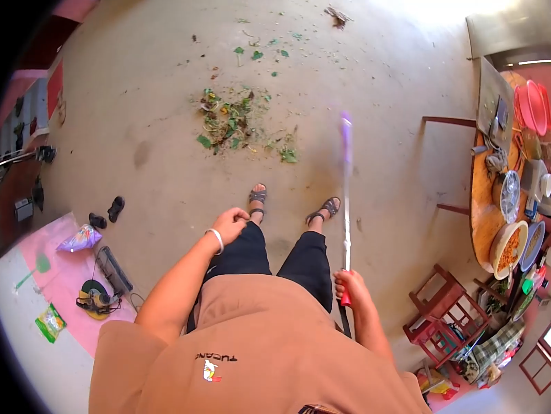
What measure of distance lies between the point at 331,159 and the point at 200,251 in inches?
37.29

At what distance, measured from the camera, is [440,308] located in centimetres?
111.7

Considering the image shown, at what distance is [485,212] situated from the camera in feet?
1.809

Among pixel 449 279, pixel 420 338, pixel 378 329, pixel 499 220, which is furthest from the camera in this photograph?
pixel 420 338

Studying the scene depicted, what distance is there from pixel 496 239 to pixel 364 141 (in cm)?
91.5

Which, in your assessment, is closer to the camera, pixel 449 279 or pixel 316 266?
pixel 316 266

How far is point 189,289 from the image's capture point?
1.153ft

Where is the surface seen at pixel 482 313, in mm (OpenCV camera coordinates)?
(1494, 796, 828)

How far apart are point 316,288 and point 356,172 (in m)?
0.808

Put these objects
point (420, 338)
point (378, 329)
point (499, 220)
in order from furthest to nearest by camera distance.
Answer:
1. point (420, 338)
2. point (499, 220)
3. point (378, 329)

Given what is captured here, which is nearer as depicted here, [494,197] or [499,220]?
[494,197]

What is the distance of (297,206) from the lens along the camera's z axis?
1231mm

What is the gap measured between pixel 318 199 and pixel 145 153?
1.175 m

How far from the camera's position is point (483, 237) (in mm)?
575

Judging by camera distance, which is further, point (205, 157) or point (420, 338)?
point (420, 338)

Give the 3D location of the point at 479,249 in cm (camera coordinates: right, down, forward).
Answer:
(88.9, 18.4, 59.0)

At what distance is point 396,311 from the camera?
55.44 inches

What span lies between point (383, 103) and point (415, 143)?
1.117 ft

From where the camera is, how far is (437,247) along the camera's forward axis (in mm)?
1261

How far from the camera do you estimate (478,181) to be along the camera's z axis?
51.2 centimetres

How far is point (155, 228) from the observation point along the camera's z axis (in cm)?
135.8

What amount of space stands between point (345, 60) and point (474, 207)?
102.8 cm

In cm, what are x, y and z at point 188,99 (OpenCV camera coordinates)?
(-54.4, -64.0, 108.1)
